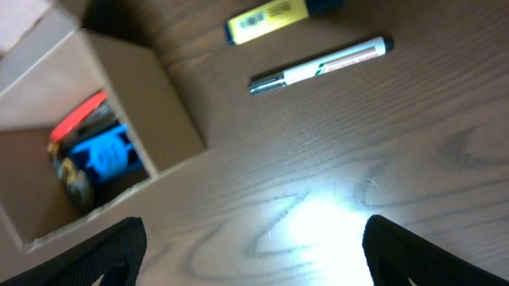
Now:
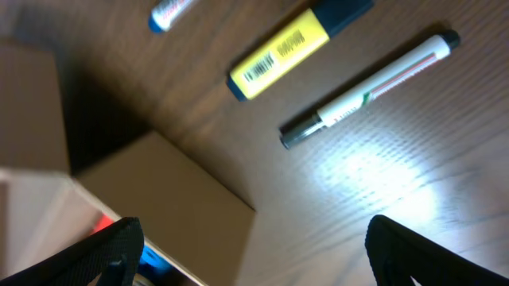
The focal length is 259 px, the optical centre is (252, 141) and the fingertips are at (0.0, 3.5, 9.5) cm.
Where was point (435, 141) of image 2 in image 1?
[363, 124]
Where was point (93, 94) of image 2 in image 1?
[117, 5]
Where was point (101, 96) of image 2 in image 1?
[123, 9]
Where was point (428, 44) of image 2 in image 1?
[373, 40]
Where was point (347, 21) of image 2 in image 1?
[323, 5]
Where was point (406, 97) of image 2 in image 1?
[351, 81]
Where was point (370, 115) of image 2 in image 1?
[322, 88]
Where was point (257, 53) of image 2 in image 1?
[253, 10]
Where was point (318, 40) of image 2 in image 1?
[300, 14]
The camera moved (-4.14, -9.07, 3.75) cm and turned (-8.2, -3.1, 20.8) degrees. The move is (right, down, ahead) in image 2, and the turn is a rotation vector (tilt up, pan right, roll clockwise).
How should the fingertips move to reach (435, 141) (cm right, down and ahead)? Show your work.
Same point in image 1: (363, 124)
Lens distortion: small
Corrected for the turn = (363, 124) rotated by (8.2, 3.1, -20.8) degrees = (362, 43)
Disparity in y = 43 − 141 = -98 px
Pixels from centre = 43 − 141 = -98 px
Depth = (focal length × move down − pixels from centre × move ahead) ÷ disparity = (259 × (-9.07) − (-98) × 3.75) ÷ (-98) = (-2349.13 − (-367.5)) ÷ (-98) = -1981.63 ÷ (-98) = 20.2 cm
Right of the camera ≈ 14.5 cm
Down from the camera ≈ -0.1 cm
Offset = (right, down, depth) − fingertips = (14.5, -0.1, 20.2) − (0.0, 3.5, 9.5) = (14.5, -3.6, 10.7) cm
Between the fingers? no
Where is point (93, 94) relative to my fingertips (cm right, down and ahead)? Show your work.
Same point in image 1: (117, 5)
Lens distortion: small
Corrected for the turn = (117, 5) rotated by (8.2, 3.1, -20.8) degrees = (78, 19)
Disparity in y = 19 − 94 = -75 px
Pixels from centre = 19 − 141 = -122 px
Depth = (focal length × move down − pixels from centre × move ahead) ÷ disparity = (259 × (-9.07) − (-122) × 3.75) ÷ (-75) = (-2349.13 − (-457.5)) ÷ (-75) = -1891.63 ÷ (-75) = 25.2 cm
Right of the camera = (x − centre x) × depth ÷ focal length = (93 − 252) × 25.2 ÷ 259 = -15.5 cm
Down from the camera = (y − centre y) × depth ÷ focal length = (94 − 141) × 25.2 ÷ 259 = -4.6 cm
Offset = (right, down, depth) − fingertips = (-15.5, -4.6, 25.2) − (0.0, 3.5, 9.5) = (-15.5, -8.1, 15.7) cm
Between the fingers? no
